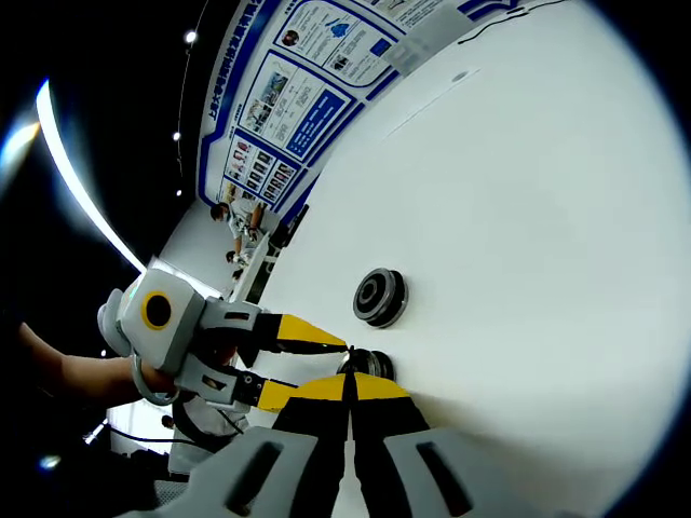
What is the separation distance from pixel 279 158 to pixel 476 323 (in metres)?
3.007

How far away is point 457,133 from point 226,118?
9.910 feet

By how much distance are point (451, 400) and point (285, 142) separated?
9.325 feet

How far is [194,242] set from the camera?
145.02 inches

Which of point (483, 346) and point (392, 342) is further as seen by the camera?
point (392, 342)

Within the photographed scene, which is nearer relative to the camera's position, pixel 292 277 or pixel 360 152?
pixel 292 277

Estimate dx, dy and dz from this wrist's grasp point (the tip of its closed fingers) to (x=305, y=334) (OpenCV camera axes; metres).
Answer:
(-0.033, -0.018, 0.017)

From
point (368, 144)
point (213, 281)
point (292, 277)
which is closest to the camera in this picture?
point (292, 277)

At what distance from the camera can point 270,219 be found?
2330 mm

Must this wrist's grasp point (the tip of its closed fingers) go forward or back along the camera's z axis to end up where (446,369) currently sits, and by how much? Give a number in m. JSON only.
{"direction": "back", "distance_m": 0.021}

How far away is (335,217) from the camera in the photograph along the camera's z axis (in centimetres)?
40.8

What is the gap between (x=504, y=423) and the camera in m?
0.063

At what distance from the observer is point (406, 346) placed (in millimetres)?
137

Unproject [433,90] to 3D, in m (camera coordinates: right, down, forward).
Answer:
(0.171, -0.362, 0.341)

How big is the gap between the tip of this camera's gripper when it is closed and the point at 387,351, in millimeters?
31

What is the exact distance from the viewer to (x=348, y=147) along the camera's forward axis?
0.709 m

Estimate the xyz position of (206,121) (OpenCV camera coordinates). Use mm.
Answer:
(-1896, -1935, 2132)

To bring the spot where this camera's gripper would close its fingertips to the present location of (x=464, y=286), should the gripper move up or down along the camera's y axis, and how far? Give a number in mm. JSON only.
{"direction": "up", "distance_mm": 51}

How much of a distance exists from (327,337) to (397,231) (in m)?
0.121

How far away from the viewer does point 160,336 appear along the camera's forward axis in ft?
0.381

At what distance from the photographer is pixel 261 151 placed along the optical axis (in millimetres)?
2521

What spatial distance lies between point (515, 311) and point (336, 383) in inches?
3.60

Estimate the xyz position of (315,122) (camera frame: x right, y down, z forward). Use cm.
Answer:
(-35.8, -152.4, 204.7)

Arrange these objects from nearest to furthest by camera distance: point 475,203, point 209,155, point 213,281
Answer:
point 475,203 < point 209,155 < point 213,281

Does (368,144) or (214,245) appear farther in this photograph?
(214,245)

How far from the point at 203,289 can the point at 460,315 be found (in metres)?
4.470

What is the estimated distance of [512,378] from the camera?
0.073m
